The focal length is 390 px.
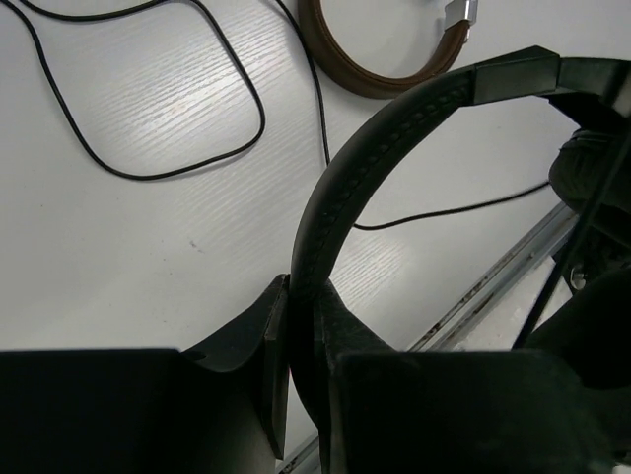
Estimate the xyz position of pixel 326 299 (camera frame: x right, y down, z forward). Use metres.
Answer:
(0.002, 0.017, 0.113)

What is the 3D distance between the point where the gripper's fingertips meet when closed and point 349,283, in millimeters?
196

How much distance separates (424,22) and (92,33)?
284 millimetres

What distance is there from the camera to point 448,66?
33.4 cm

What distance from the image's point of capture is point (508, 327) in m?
0.40

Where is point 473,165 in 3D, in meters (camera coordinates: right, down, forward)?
(0.156, -0.077, 0.386)

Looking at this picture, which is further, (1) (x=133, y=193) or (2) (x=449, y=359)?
(1) (x=133, y=193)

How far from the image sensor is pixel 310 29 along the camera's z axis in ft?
1.01

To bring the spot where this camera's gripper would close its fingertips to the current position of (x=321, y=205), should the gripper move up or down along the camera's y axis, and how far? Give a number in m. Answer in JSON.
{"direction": "up", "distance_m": 0.027}

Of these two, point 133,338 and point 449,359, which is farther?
point 133,338

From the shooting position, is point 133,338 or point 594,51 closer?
point 133,338

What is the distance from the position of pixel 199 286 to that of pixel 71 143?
0.440 ft

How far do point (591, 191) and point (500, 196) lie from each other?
29.3cm

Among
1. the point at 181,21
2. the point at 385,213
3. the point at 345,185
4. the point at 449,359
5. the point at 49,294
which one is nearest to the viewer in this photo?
the point at 449,359

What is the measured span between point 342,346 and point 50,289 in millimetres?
264

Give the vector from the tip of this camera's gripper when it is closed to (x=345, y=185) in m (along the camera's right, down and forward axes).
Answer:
(0.013, -0.032, -0.043)

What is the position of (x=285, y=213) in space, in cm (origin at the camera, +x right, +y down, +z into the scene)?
(-2.7, -2.4, 32.0)

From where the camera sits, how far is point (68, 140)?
0.27 m

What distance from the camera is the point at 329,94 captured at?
1.090ft

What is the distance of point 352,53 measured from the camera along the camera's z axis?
33.9 cm

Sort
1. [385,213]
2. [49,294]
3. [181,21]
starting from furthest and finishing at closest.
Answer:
[385,213] > [181,21] > [49,294]

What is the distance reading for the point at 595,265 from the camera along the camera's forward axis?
1.442 feet

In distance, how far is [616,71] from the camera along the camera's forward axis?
10.4 centimetres

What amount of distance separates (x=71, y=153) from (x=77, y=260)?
74mm

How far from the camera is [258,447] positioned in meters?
0.07

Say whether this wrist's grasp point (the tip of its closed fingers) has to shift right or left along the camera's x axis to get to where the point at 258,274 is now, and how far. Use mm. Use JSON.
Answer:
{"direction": "left", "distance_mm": 42}

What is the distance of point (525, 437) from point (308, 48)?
0.34m
